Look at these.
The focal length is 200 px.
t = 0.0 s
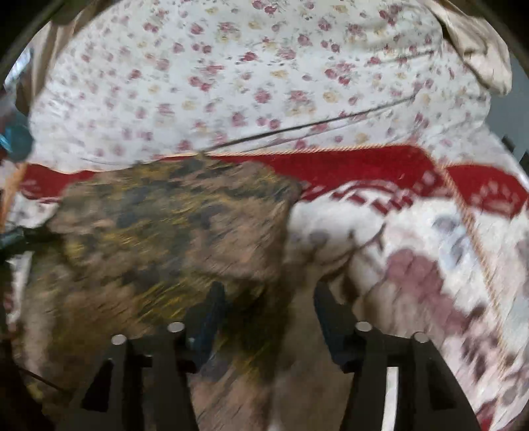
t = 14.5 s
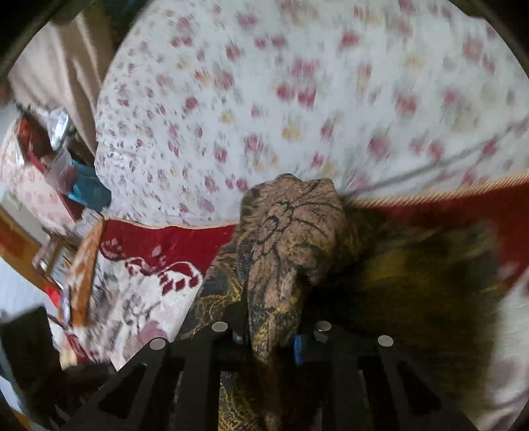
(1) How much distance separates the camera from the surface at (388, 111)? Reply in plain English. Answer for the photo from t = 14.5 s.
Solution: Around 15.5 centimetres.
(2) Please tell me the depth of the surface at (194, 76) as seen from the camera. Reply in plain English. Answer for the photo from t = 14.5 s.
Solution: Around 23.9 centimetres.
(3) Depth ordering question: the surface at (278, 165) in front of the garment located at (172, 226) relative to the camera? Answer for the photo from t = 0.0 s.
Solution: nope
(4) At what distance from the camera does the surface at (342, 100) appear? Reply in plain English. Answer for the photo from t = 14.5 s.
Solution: Looks like 17.6 centimetres.
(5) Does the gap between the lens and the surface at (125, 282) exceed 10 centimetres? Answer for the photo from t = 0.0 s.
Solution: yep
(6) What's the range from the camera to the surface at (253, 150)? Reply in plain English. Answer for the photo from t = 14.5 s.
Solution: 25.8 centimetres or so.
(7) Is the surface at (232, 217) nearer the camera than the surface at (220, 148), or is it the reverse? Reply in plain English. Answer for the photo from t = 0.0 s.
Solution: The surface at (232, 217) sits closer.
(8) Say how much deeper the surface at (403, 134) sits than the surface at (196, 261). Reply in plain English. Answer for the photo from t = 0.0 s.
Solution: The surface at (403, 134) is 10.7 centimetres farther back.
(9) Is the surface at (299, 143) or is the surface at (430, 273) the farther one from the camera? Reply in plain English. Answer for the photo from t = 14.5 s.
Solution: That's the surface at (299, 143).
